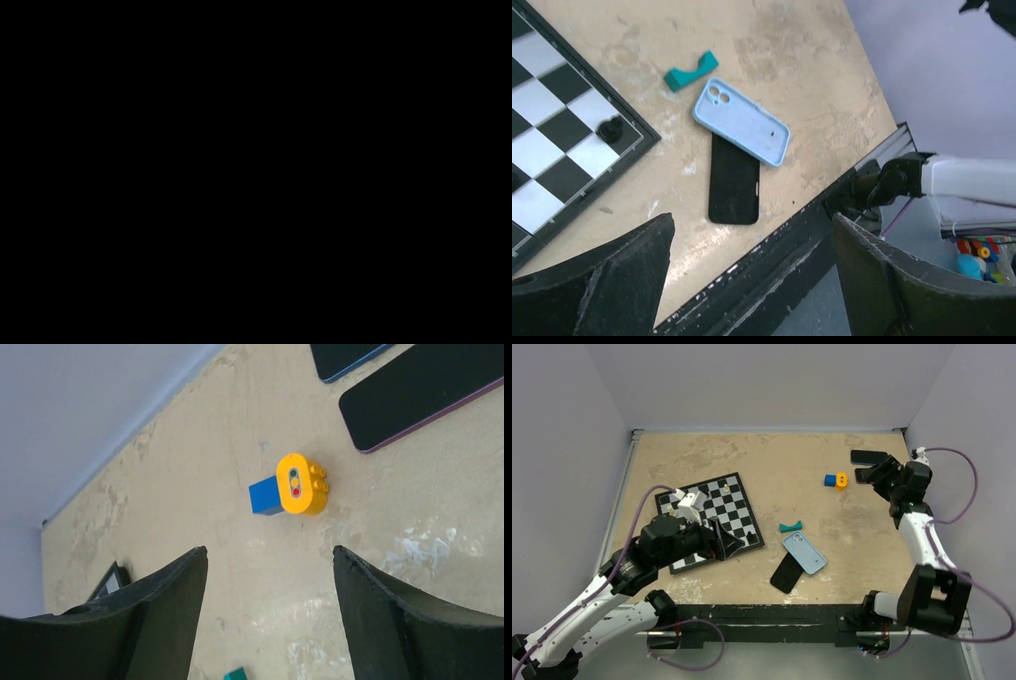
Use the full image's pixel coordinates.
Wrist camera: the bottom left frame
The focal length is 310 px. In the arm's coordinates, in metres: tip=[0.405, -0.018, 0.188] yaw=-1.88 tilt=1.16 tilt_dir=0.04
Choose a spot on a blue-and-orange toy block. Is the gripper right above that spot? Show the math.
Blue-and-orange toy block: pixel (293, 487)
Where the gripper would land: (381, 577)
Error right in the image ≈ -0.069 m
Error up in the image ≈ 0.090 m
Image right, in the arm's axes = (cos(yaw), sin(yaw)) = (cos(-1.88), sin(-1.88)) = (-0.304, -0.953)
Image up, in the arm's axes = (-sin(yaw), cos(yaw)) = (0.953, -0.304)
Move = error right × image right + error up × image up = -0.069 × (-0.304, -0.953) + 0.090 × (0.953, -0.304) = (0.107, 0.038) m
Goal = tip + move = (0.405, -0.018) + (0.107, 0.038) = (0.512, 0.020) m
Length of the move = √(0.107² + 0.038²) = 0.114 m
Lined up (within 0.02 m)? 0.114 ≥ 0.02, so no
